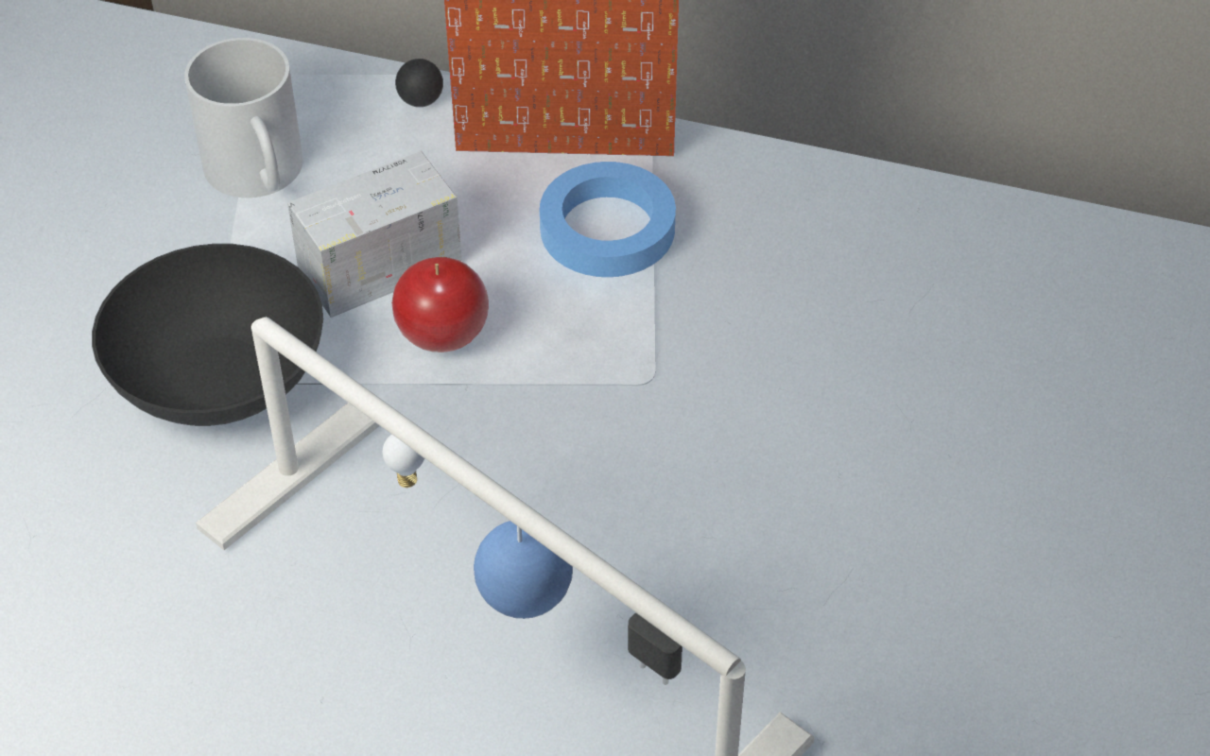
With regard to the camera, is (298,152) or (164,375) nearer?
(164,375)

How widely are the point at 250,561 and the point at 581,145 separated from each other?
1.633 feet

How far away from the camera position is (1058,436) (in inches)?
63.73

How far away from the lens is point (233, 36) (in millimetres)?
1935

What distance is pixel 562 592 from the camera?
1.393 m

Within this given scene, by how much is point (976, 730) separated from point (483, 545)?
14.42 inches

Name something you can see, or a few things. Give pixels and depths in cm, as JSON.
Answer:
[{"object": "bulb", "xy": [402, 461], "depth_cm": 141.1}, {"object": "ball", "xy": [419, 82], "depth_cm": 183.6}]

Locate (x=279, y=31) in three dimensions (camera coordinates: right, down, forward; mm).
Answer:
(-360, -383, 2314)

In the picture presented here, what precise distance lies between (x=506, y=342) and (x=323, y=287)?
0.153 m

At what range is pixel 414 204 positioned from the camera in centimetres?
167.4

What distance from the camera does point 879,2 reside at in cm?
203.9

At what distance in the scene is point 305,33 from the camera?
2.304 metres

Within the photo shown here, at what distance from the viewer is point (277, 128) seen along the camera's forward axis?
1.751 metres

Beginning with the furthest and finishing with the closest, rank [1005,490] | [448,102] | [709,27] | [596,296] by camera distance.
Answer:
[709,27] → [448,102] → [596,296] → [1005,490]

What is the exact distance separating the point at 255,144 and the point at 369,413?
1.395 ft

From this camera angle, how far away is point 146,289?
166.5cm

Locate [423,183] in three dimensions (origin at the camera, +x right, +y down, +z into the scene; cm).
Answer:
(-14.6, -15.7, 168.9)

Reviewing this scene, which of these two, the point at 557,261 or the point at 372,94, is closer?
the point at 557,261
